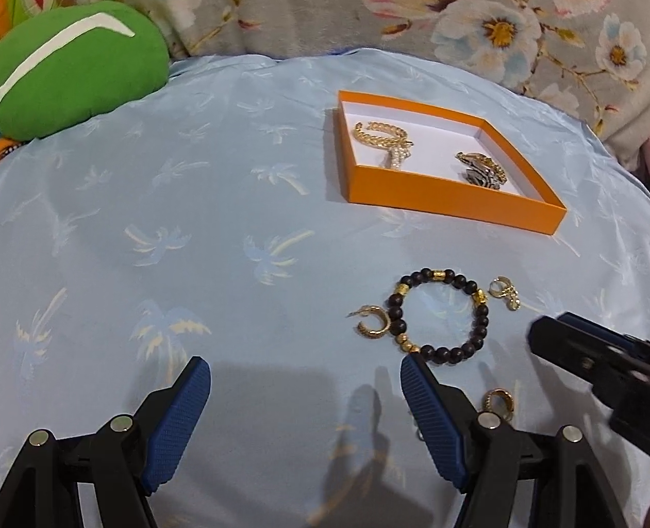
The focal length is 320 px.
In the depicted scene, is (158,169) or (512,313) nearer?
(512,313)

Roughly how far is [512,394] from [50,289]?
27.4cm

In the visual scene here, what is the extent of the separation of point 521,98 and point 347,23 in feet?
1.201

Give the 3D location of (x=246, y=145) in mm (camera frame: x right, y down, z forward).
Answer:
(-74, -116, 286)

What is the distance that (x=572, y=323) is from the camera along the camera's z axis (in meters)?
0.132

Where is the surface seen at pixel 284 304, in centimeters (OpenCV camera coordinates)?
(-2.1, 2.1, 16.2)

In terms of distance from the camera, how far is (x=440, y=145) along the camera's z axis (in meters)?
0.341

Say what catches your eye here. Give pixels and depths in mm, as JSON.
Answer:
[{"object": "gold earring", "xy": [499, 399], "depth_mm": 134}]

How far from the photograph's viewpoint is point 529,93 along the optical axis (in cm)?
50.2

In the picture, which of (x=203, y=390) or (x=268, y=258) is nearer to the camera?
(x=203, y=390)

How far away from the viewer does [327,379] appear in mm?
135

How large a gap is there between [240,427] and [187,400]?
37 millimetres

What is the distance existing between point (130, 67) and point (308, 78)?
289 mm

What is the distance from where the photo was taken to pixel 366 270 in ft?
0.609

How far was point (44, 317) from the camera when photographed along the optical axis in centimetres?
12.8

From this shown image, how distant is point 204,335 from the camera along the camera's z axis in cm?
14.2

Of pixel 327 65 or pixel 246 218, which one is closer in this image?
pixel 246 218

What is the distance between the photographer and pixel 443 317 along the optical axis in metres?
0.167
